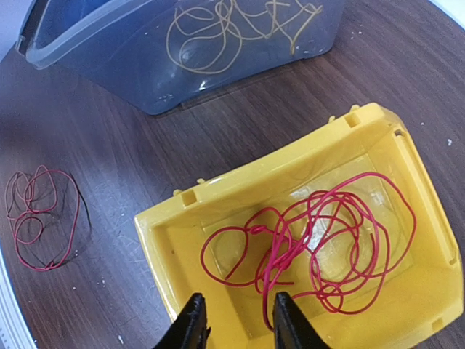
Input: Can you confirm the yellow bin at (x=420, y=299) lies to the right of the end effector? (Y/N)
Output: Y.
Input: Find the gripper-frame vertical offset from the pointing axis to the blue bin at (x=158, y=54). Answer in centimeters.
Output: up by 10.1
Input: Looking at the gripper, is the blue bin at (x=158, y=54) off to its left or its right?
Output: left
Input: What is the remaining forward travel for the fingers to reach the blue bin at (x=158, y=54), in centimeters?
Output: 10.2
